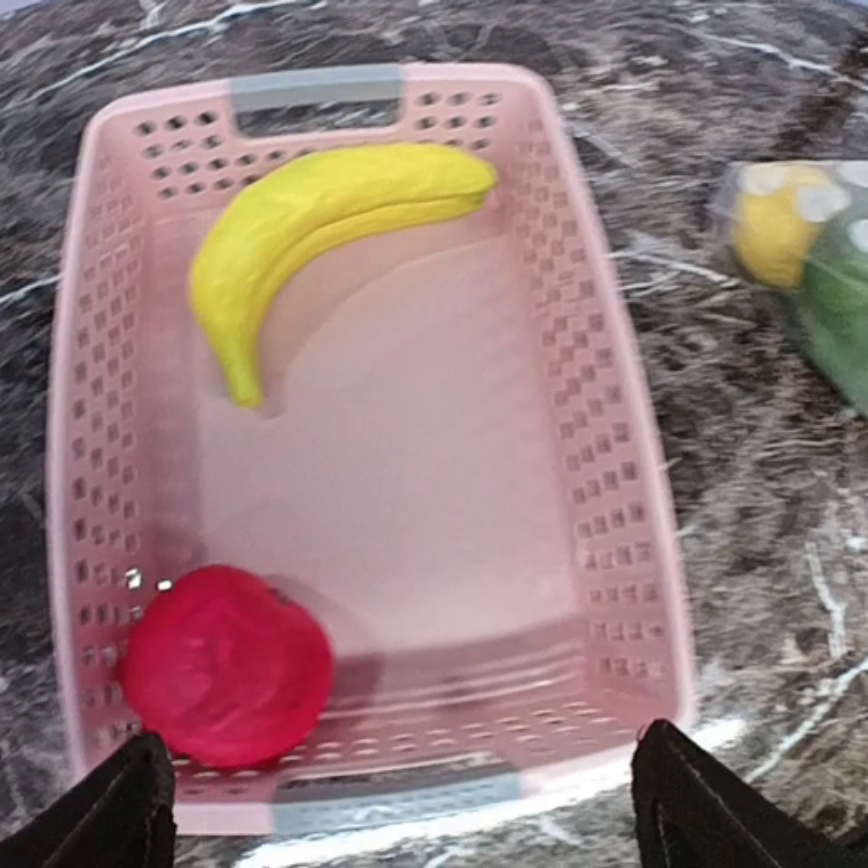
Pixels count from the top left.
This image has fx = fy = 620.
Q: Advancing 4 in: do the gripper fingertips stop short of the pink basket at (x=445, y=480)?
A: Yes.
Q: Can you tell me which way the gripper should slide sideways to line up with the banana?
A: Left.
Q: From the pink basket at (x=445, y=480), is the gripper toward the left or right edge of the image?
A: Left.
